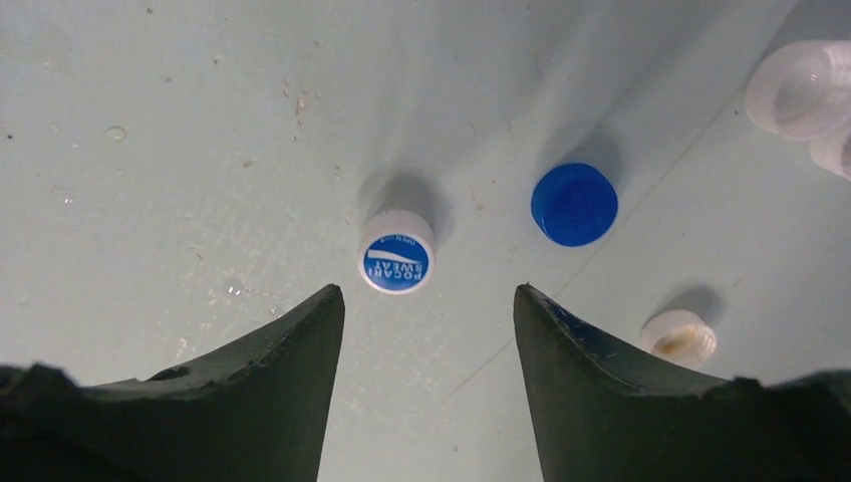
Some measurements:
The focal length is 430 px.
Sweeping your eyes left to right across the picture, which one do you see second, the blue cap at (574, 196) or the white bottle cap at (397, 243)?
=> the blue cap
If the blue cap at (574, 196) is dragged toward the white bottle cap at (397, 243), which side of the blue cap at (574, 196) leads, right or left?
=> left
